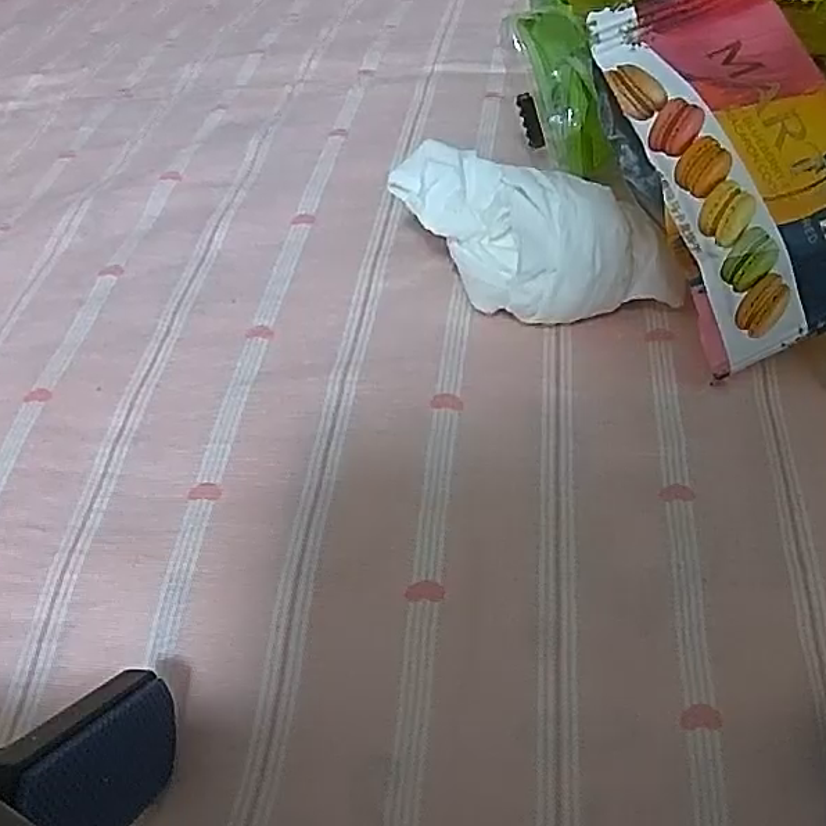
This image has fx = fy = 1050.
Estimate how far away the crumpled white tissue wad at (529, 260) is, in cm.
23.7
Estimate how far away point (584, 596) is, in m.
0.176
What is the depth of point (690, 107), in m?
0.204
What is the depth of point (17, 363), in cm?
22.3
